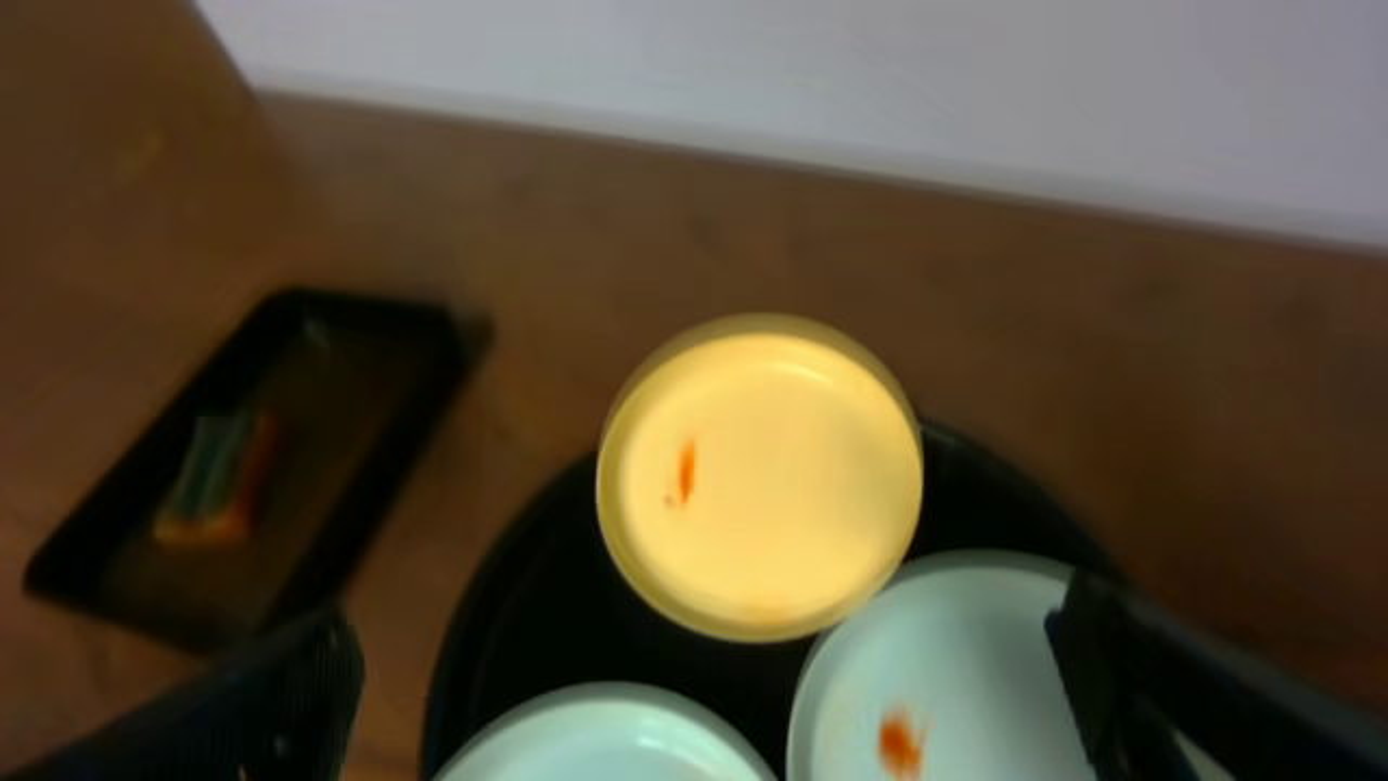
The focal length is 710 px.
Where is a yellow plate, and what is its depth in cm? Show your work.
Location: (760, 456)
Endpoints: (599, 478), (922, 478)
Apparent size = 922 - 599 = 323 px
Actual size ≈ 18.3 cm
Distance = focal length · actual size / apparent size = 710 · 18.3 / 323 = 40.2 cm
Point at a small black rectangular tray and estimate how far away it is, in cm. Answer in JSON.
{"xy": [343, 361], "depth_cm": 55.8}
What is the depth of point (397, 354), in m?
0.554
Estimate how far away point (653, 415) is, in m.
0.438
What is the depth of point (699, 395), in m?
0.444
